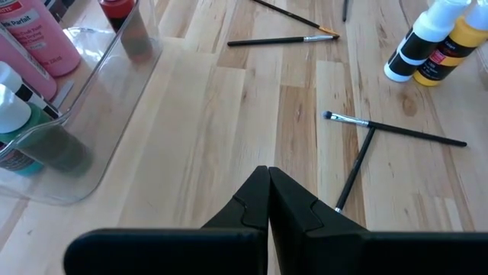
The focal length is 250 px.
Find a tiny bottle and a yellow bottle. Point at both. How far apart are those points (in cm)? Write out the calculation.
Tiny bottle: at (432, 27), depth ≈ 24.4 cm
Yellow bottle: at (468, 35), depth ≈ 24.5 cm
Gap across the image ≈ 3.7 cm
Depth gap = 24.5 - 24.4 = 0.1 cm
Distance = √(gap across the image² + depth gap²) = √(3.7² + 0.1²) = 3.7 cm
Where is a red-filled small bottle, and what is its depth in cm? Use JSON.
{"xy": [133, 44], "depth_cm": 25.3}
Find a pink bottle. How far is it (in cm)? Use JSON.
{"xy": [27, 20], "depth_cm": 23.9}
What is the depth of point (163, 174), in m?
0.24
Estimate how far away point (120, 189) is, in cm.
23.5
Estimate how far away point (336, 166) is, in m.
0.25
